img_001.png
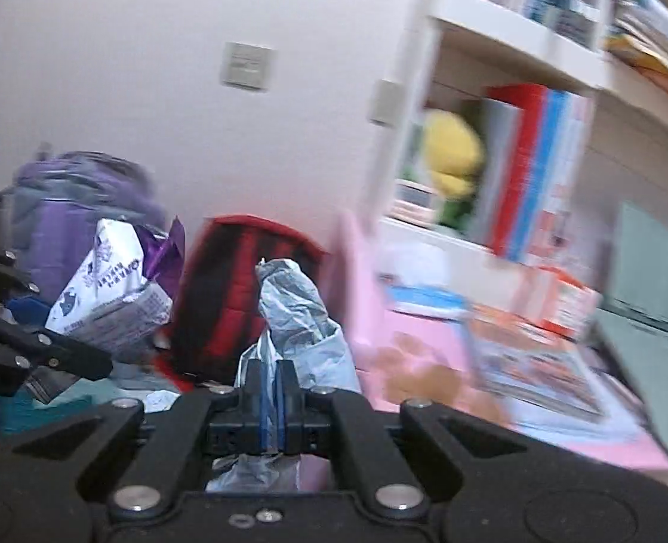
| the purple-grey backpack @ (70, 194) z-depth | 65cm |
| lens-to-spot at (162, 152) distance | 84cm |
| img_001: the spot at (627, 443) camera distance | 43cm |
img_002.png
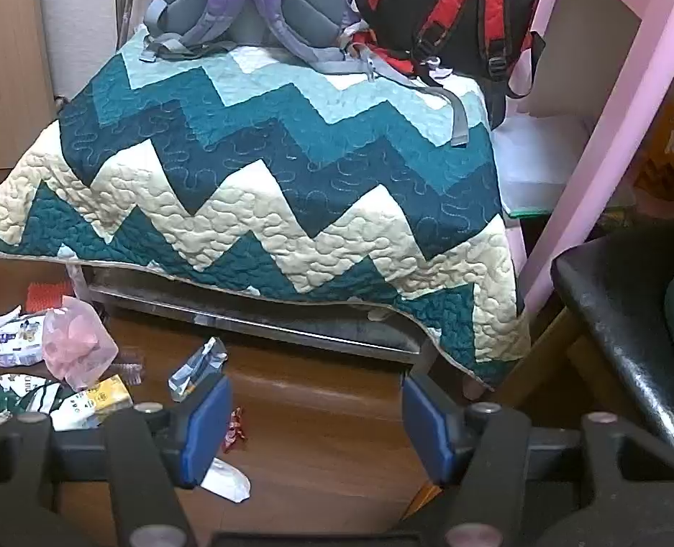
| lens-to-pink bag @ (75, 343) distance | 74cm |
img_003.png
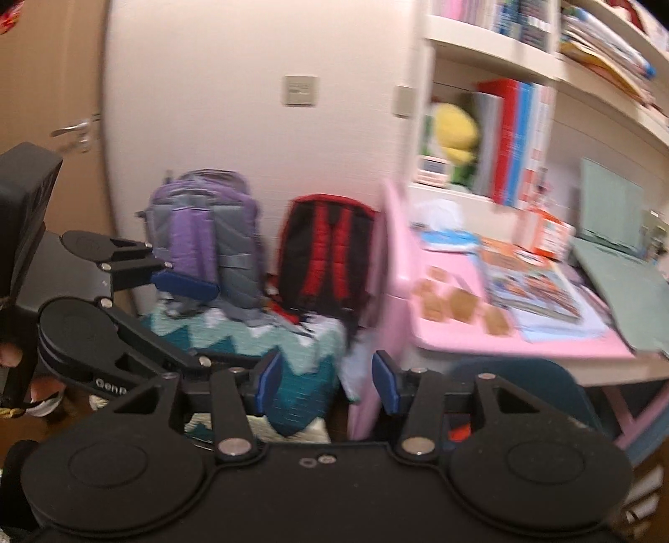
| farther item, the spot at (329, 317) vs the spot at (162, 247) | the spot at (329, 317) |
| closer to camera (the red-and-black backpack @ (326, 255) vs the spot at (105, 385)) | the spot at (105, 385) |
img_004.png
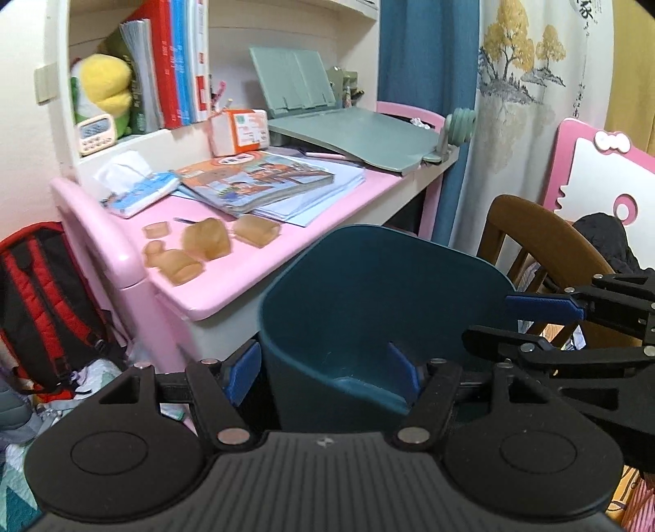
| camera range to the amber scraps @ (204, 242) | 29cm |
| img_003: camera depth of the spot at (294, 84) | 71cm |
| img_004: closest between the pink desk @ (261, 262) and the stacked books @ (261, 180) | the pink desk |
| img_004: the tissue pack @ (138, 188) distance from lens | 41cm |
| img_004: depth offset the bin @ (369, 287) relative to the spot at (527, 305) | 24cm |
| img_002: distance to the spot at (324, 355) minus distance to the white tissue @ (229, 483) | 18cm |
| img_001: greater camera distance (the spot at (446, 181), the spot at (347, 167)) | the spot at (347, 167) |
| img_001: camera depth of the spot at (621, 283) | 77cm |
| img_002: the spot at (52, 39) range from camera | 98cm |
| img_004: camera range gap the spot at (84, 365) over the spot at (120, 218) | 14cm |
